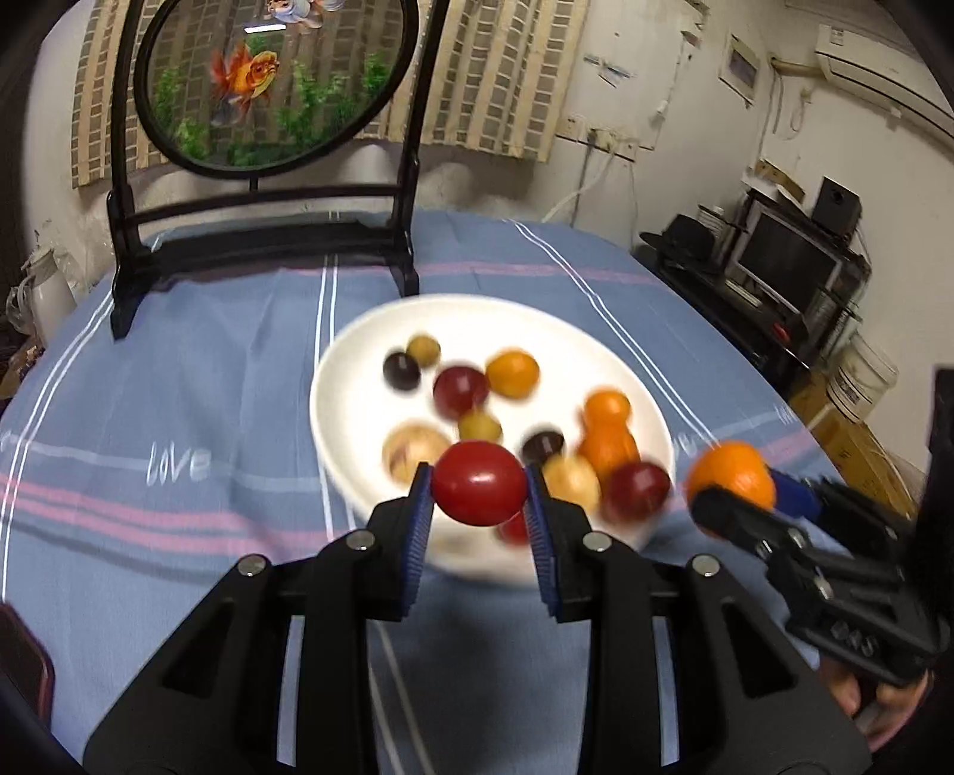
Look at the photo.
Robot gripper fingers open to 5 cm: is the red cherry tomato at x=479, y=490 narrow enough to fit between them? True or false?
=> True.
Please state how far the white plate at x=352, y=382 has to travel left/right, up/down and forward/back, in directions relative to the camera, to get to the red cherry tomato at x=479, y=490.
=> 8.7 cm right; 3.0 cm down; 14.0 cm back.
